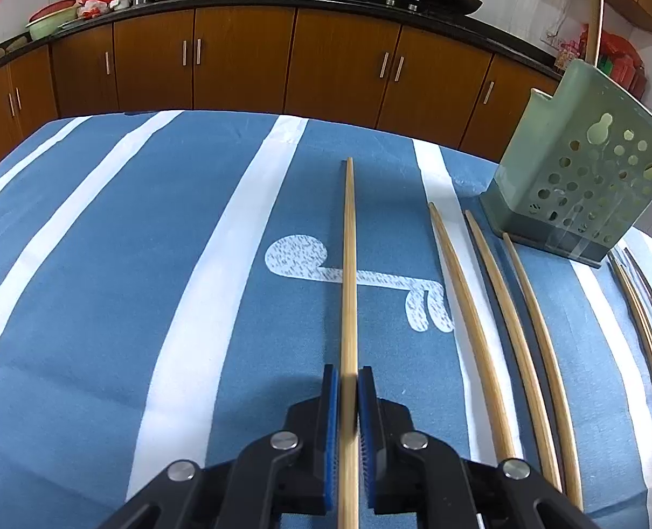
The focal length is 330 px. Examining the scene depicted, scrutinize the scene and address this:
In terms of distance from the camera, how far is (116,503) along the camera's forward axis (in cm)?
7.8

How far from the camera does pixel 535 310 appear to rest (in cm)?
16.9

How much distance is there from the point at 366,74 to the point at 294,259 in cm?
121.7

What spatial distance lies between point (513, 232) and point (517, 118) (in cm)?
134.5

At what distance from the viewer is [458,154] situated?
1.029 feet

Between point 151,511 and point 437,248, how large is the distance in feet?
0.647

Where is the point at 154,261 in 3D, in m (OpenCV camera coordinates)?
(-0.092, -0.003, 0.161)

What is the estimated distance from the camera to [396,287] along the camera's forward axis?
17.1 centimetres

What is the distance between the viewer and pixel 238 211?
19.6 cm

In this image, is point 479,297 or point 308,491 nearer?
point 308,491

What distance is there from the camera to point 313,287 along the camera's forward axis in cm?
16.3

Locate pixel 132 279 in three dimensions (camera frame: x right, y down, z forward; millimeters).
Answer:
(-100, 5, 150)

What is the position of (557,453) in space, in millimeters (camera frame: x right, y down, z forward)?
(111, 89, 110)

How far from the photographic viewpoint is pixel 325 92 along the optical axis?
119.0 cm

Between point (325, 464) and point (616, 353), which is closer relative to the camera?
point (325, 464)

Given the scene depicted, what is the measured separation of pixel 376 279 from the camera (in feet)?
0.569

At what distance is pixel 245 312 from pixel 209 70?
131.1cm

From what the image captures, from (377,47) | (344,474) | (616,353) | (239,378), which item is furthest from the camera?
(377,47)

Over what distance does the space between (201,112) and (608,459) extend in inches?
16.89

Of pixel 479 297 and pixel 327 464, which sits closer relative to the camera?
pixel 327 464

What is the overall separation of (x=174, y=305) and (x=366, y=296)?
0.308 feet

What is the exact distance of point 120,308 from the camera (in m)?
0.137

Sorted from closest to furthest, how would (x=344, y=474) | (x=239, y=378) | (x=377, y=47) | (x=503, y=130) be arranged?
(x=344, y=474) → (x=239, y=378) → (x=377, y=47) → (x=503, y=130)
